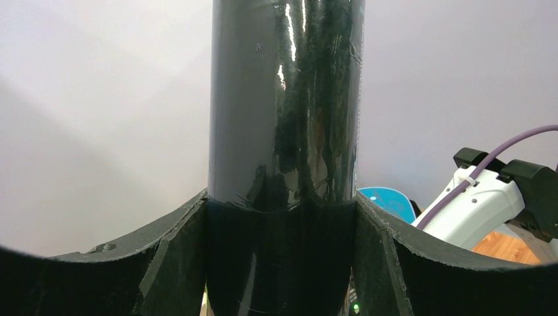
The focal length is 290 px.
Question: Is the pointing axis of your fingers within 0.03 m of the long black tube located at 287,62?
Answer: No

